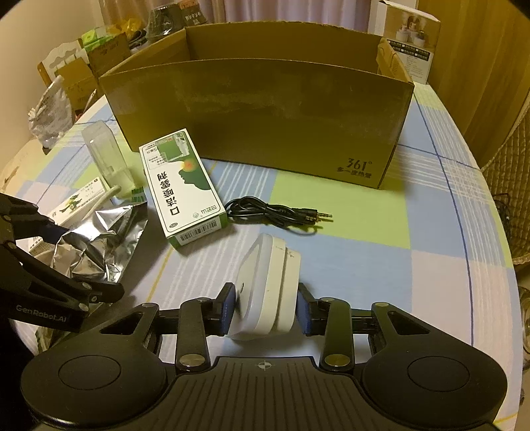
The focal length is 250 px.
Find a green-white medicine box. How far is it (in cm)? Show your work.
Pixel: (182, 185)
Edge pixels: (151, 194), (206, 171)
Apparent span = sqrt((206 - 151)^2 + (194 - 171)^2) = 60 px
Physical span: about 5.2 cm
Distance from the camera = focal length * physical span / apparent span = 250 * 5.2 / 60 = 21.7 cm
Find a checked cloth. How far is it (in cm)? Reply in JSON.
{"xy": [397, 264], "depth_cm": 20.2}
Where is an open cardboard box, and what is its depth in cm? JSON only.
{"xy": [258, 116], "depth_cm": 20.9}
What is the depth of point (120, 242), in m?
0.184
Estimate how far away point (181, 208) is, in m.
0.199
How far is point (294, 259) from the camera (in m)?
0.128
